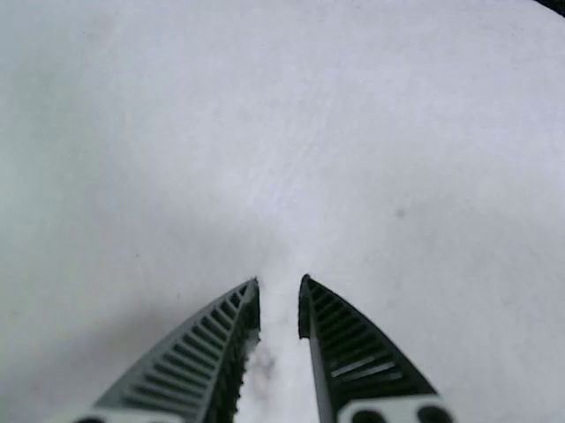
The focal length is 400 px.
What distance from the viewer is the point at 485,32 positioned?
0.737ft

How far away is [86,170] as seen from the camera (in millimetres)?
163

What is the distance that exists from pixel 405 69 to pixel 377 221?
0.09 metres

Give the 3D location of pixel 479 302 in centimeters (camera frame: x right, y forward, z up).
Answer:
(8.5, 17.1, -3.9)

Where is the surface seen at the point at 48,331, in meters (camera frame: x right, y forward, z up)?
(-0.082, 0.140, -0.042)

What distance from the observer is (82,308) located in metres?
0.14

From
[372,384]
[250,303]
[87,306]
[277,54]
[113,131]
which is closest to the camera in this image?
[372,384]

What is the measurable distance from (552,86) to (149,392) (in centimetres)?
24.7

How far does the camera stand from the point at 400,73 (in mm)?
206

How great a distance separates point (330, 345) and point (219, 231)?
0.08 meters

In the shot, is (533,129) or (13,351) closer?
(13,351)

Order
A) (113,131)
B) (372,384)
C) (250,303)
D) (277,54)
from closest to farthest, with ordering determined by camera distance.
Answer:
(372,384) < (250,303) < (113,131) < (277,54)

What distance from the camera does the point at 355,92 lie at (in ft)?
0.65

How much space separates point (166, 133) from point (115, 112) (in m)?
0.02

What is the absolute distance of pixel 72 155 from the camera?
16.4 cm

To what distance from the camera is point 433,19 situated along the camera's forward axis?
22.2 centimetres

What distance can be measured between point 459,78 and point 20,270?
0.721ft

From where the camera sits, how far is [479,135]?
7.91 inches

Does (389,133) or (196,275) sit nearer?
(196,275)

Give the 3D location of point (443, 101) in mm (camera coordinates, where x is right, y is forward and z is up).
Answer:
(83, 204, 56)

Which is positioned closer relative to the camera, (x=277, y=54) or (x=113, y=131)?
(x=113, y=131)

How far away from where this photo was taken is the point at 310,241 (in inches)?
6.63

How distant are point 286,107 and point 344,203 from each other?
5.3 centimetres
